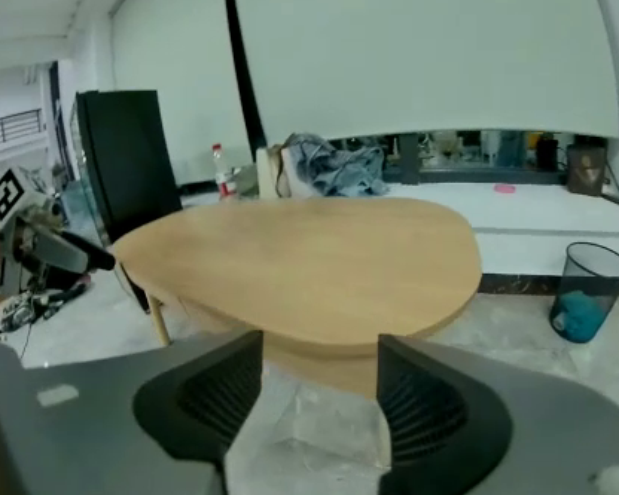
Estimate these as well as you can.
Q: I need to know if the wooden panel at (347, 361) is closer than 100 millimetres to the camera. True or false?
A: False.
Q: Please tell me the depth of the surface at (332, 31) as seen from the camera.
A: 719 millimetres.
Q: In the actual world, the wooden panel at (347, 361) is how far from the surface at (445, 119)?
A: 907 millimetres.
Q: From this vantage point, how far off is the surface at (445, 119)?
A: 689 millimetres.
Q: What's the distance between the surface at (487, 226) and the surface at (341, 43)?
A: 940 millimetres.
